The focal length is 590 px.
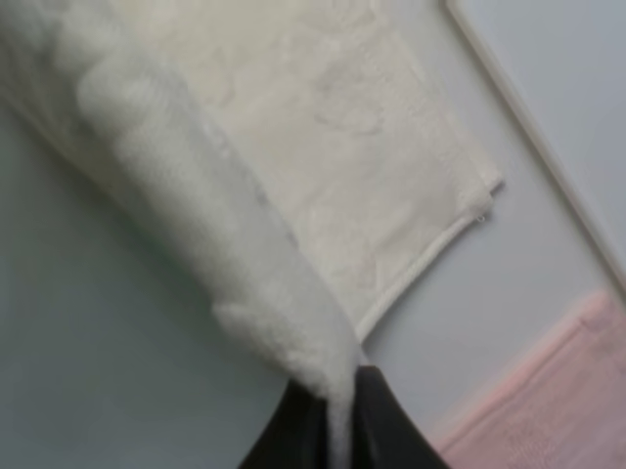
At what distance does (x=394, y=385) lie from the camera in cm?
25.5

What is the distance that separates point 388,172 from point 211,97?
77mm

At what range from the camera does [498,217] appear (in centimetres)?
27.3

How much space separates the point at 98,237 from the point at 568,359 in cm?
21.6

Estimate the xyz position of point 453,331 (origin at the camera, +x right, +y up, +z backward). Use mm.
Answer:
(61, -42, -265)

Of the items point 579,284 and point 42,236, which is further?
point 579,284

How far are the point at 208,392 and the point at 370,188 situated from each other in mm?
103

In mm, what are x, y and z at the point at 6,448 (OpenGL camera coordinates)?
(-106, -73, -205)

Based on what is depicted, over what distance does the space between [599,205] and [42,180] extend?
0.249m

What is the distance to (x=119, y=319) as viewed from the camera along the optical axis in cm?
21.8

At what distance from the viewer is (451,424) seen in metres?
0.263

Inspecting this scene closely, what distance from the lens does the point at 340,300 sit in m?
0.240

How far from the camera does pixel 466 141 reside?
0.868ft

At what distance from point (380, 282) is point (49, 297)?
0.414 ft

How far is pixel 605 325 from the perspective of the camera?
0.292m

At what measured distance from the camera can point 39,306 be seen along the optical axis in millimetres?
209

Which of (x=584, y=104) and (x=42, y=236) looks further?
(x=584, y=104)

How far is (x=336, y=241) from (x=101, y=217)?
0.294ft

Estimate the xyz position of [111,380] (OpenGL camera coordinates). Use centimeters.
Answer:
(-7.4, -5.2, -21.7)

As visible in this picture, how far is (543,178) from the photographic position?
282 millimetres
